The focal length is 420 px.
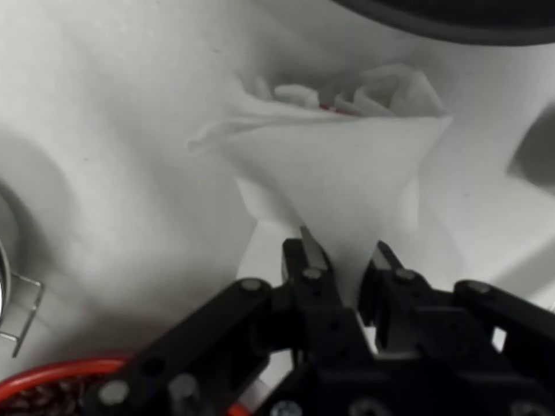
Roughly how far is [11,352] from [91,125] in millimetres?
131

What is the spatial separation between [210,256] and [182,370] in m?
0.141

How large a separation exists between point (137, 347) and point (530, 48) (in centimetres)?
26.2

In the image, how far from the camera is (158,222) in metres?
0.218

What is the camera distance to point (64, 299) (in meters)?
0.220

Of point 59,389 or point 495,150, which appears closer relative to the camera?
point 59,389

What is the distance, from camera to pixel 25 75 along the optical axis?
189 mm

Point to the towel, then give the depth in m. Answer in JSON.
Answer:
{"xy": [333, 162], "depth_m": 0.151}

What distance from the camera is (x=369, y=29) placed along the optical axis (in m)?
0.211

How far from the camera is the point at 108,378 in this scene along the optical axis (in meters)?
0.086

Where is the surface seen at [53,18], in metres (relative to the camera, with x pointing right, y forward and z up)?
(-0.101, 0.186, 0.085)

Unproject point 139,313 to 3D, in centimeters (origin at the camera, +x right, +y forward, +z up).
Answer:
(-7.6, 23.0, -5.8)

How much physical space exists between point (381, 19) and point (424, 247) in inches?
5.33

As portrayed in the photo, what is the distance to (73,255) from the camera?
215 mm

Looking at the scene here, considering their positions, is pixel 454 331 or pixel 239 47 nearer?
pixel 454 331

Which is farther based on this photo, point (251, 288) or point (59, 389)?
point (59, 389)

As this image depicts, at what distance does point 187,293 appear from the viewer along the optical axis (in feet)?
0.760

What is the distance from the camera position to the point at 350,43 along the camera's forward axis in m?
0.211
